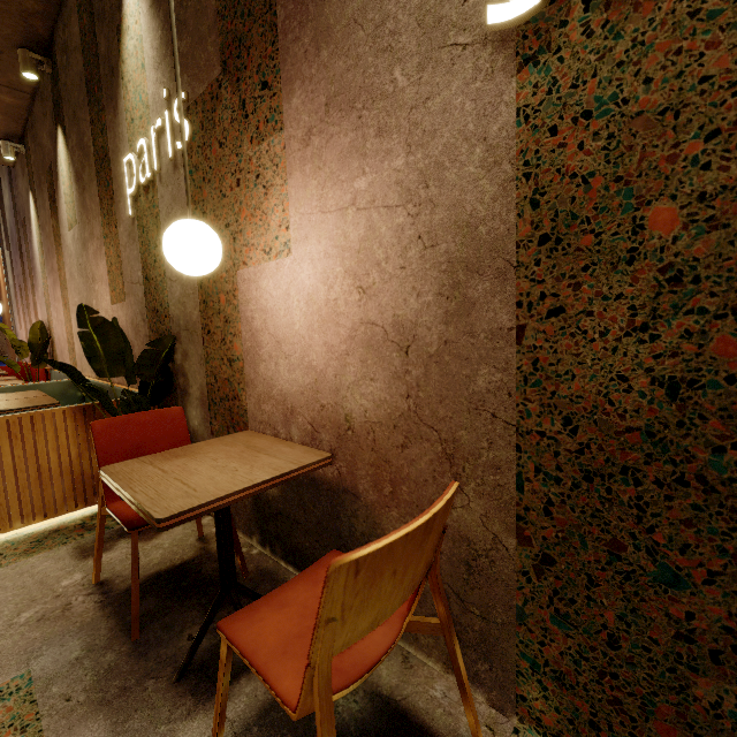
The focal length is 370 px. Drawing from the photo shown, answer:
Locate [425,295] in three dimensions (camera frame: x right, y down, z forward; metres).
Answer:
(0.19, -0.24, 1.22)

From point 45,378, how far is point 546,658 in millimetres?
8442

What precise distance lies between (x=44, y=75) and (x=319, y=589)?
6693 mm

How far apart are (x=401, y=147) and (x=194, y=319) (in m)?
1.79

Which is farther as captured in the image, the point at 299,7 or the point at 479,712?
the point at 299,7

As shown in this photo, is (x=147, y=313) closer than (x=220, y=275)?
No

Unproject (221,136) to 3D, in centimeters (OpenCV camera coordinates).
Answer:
(-78, -123, 196)

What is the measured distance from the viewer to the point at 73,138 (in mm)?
3961

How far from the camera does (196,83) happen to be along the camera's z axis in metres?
2.07

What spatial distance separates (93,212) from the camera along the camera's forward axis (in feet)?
12.2

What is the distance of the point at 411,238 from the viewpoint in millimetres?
1229

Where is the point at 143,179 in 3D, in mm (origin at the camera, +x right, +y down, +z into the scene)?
(-1649, -1388, 2699)

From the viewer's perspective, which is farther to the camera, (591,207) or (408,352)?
(408,352)

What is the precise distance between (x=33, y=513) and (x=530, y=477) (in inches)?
125

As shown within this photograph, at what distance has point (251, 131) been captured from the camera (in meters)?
1.77

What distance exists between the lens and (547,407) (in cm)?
100

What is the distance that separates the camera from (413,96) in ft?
3.83

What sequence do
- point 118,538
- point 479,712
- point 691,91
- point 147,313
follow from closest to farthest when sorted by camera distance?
point 691,91 → point 479,712 → point 118,538 → point 147,313

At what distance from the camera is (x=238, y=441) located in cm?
169

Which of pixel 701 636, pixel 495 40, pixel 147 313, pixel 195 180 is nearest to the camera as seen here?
pixel 701 636

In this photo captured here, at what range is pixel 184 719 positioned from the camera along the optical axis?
4.01 feet

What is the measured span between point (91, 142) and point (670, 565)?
5.03 m

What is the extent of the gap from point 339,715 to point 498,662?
0.55 meters
